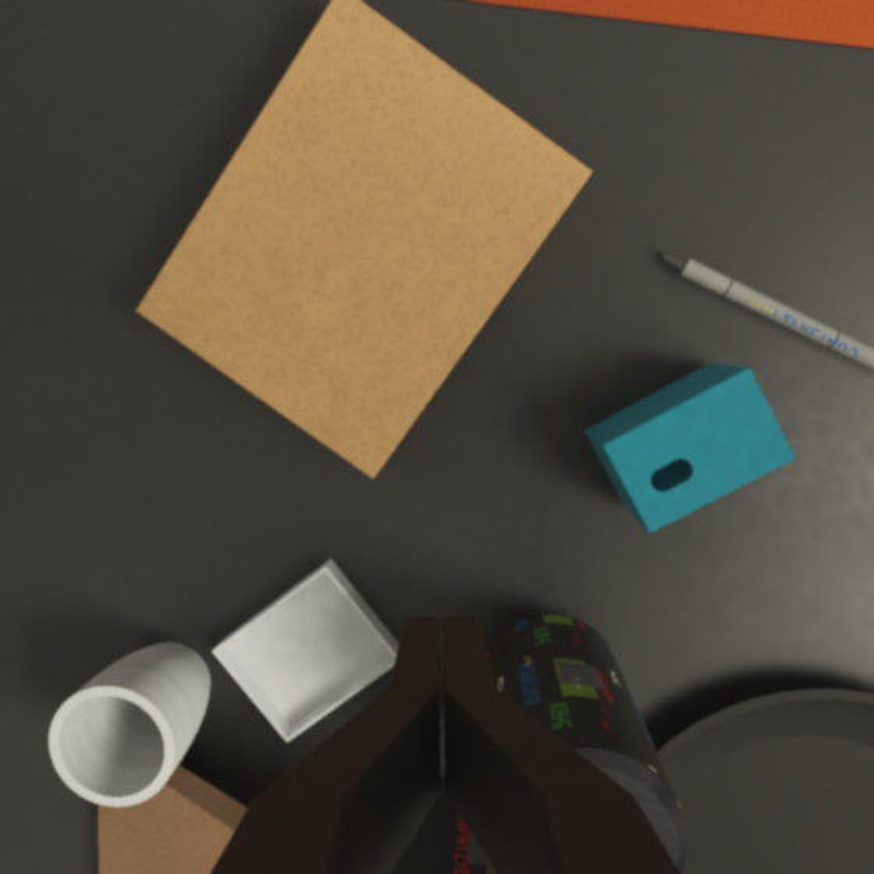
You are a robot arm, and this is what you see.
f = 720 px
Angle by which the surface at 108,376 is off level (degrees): 0
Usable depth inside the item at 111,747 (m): 0.05
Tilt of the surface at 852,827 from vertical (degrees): 90
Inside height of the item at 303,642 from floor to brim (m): 0.01
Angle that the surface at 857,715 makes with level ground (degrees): 23
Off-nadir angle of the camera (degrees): 8
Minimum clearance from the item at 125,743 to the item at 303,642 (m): 0.01
